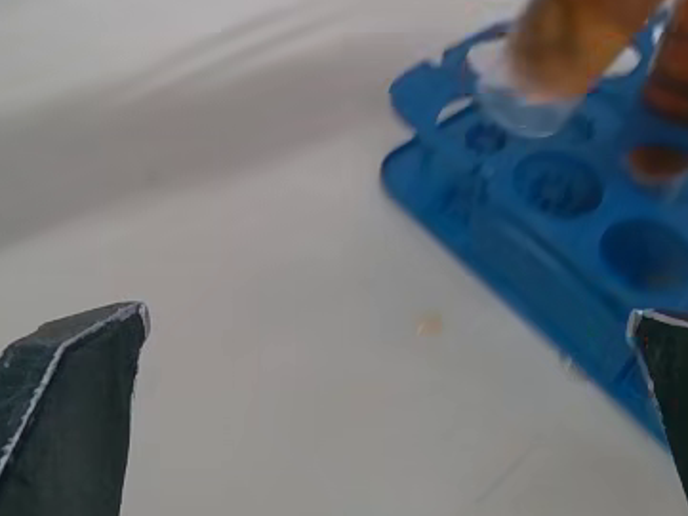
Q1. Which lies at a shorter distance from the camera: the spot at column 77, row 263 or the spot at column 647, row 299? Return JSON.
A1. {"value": "spot at column 647, row 299"}

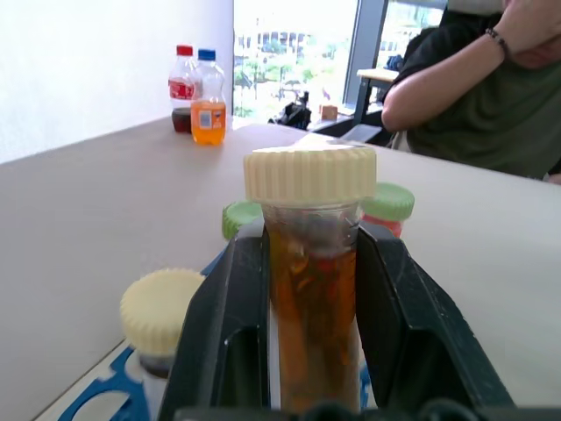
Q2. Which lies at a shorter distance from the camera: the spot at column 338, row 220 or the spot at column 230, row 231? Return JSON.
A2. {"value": "spot at column 338, row 220"}

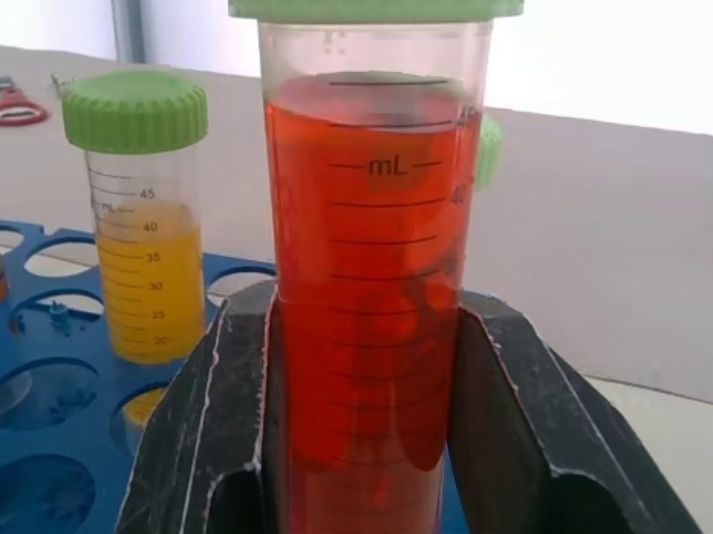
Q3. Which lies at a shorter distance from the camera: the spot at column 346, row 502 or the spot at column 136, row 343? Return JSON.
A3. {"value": "spot at column 346, row 502"}

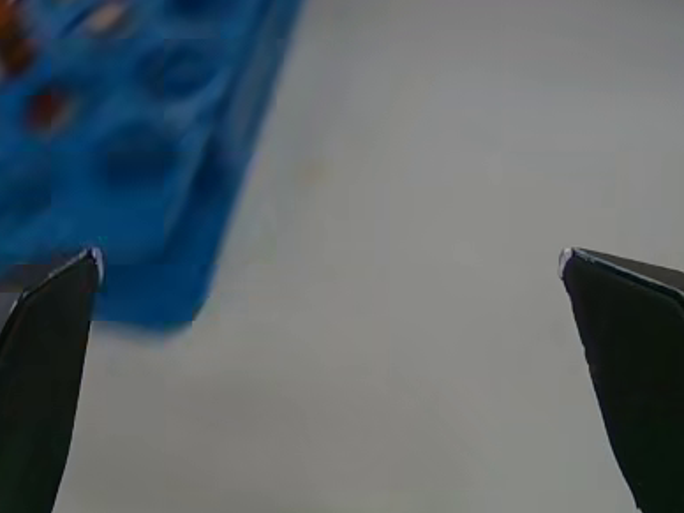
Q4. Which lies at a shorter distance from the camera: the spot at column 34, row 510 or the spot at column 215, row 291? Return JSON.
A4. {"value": "spot at column 34, row 510"}

